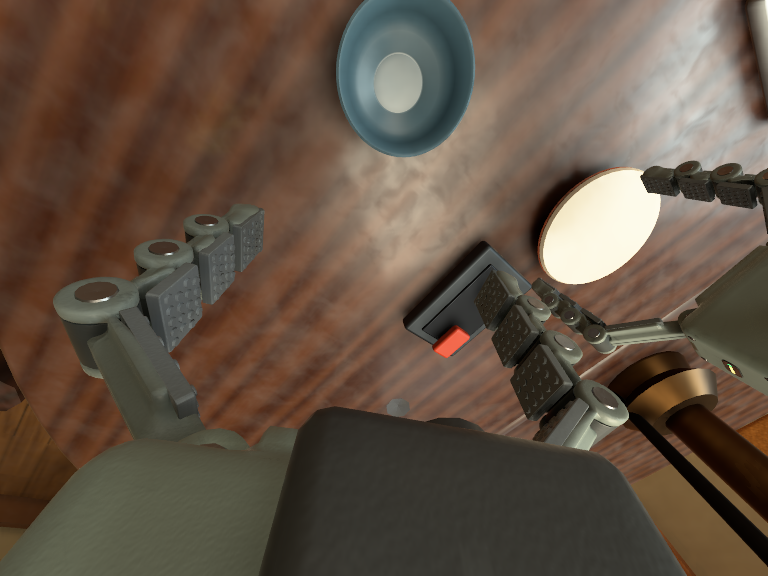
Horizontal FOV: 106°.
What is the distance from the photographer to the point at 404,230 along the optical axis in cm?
33.7

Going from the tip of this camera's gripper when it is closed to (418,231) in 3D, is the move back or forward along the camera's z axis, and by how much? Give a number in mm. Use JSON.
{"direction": "forward", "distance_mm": 192}

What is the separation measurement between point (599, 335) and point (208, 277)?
25.2 cm

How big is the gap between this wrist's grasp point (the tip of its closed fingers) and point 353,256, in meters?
0.201

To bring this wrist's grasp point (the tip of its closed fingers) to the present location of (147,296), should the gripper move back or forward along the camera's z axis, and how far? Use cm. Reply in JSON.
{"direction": "back", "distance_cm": 7.4}

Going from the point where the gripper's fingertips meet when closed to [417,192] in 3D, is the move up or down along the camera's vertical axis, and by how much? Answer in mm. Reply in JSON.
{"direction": "up", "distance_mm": 90}

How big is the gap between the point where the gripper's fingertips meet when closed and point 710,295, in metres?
0.199

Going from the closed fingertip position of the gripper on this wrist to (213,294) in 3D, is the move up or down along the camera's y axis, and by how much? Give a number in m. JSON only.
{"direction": "down", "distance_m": 0.017}

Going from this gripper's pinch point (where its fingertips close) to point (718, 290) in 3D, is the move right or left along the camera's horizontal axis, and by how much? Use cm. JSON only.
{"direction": "right", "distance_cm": 19.9}

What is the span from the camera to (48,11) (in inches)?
8.24

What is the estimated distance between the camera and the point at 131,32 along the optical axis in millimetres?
221

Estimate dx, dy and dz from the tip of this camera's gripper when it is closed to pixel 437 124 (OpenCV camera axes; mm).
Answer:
(51, -134, 113)

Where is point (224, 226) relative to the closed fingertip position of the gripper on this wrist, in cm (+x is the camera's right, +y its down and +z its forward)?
(-5.9, -0.9, -3.9)

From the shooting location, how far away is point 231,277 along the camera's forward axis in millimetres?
116

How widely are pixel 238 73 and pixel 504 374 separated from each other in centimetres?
54.5

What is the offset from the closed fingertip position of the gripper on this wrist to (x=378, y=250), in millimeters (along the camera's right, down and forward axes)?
(-4, -30, 197)

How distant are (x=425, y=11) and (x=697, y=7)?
10.53 inches

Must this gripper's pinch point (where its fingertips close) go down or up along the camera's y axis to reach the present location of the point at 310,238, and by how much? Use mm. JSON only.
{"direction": "up", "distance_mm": 41}

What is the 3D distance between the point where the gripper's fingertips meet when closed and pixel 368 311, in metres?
0.248

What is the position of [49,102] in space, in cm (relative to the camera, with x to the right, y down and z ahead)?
(-27.3, -15.2, 23.5)
